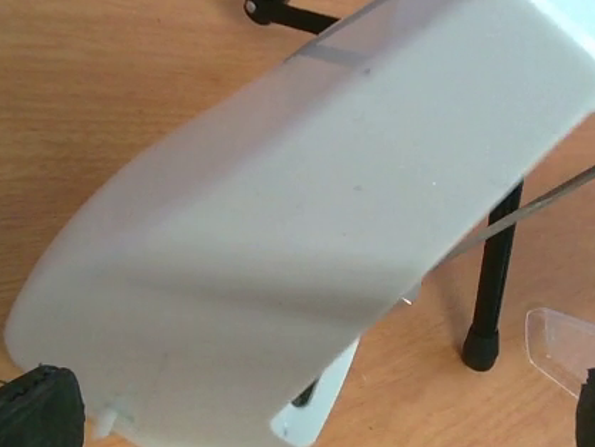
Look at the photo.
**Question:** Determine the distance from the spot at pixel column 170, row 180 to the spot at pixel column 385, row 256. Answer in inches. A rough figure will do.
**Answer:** 2 in.

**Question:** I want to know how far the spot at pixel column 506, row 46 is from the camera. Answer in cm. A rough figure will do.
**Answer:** 8 cm.

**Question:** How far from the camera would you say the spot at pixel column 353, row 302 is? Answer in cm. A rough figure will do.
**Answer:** 12 cm.

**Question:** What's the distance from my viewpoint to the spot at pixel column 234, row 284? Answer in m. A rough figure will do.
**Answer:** 0.13 m.

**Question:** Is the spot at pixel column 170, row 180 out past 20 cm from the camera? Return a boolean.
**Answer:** False

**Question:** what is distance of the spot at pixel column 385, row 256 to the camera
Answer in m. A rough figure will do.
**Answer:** 0.11 m.

